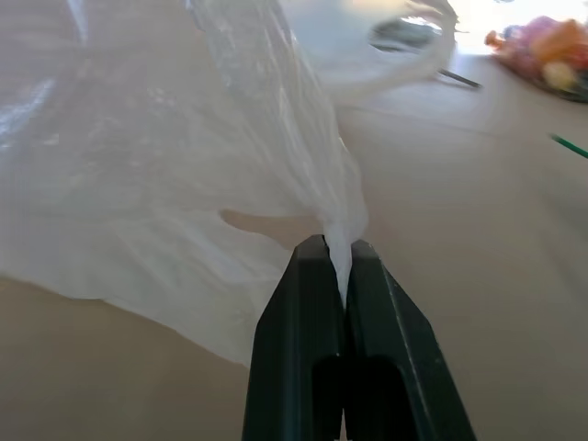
In camera coordinates, the point at (392, 286) has a depth of 3 in.
